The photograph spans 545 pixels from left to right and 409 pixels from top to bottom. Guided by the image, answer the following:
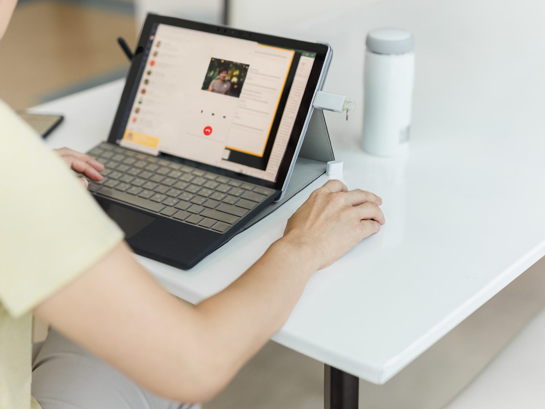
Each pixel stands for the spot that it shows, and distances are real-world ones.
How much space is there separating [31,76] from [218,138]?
326 cm

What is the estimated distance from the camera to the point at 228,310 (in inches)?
21.0

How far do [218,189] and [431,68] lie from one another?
76cm

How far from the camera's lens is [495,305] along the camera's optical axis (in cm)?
165

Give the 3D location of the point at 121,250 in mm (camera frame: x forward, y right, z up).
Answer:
(451, -125, -38)

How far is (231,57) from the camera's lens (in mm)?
903

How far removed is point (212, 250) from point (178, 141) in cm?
28

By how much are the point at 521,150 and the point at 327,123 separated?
0.37 metres

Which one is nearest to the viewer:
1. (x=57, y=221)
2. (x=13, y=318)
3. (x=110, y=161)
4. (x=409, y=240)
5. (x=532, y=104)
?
(x=57, y=221)

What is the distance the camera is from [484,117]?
1.08 metres

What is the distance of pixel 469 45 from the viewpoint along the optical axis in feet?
4.78

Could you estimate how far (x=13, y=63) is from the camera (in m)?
3.87

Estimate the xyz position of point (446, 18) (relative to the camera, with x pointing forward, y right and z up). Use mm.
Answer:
(1664, 534, 570)

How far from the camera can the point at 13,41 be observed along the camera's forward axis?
4313mm

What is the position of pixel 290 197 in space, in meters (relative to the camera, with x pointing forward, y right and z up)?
(0.85, 0.03, 0.01)

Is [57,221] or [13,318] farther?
[13,318]

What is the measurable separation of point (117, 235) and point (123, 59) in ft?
12.8

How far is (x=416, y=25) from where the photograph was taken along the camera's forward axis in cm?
162

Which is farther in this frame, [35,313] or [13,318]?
[13,318]

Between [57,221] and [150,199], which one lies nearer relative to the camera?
[57,221]

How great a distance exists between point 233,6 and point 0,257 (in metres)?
1.92

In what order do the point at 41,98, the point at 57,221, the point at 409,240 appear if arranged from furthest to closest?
the point at 41,98, the point at 409,240, the point at 57,221

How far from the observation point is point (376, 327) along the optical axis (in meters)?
0.60
